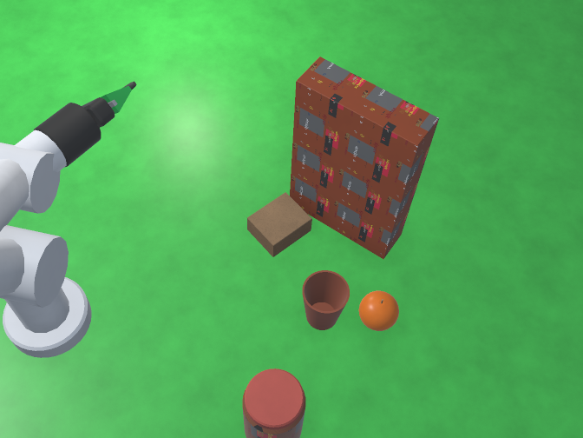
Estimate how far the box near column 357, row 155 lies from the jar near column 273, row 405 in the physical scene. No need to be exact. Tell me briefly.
Close to 36cm.
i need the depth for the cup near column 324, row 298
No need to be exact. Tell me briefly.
Around 106cm.
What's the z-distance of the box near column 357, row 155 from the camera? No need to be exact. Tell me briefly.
About 96cm from the camera.
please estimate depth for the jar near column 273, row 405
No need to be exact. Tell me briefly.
Close to 84cm.
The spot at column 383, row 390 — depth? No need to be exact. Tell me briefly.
Close to 100cm.
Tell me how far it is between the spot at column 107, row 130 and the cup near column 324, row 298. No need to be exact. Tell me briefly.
It's about 51cm.
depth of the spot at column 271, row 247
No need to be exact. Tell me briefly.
The depth is 109cm.
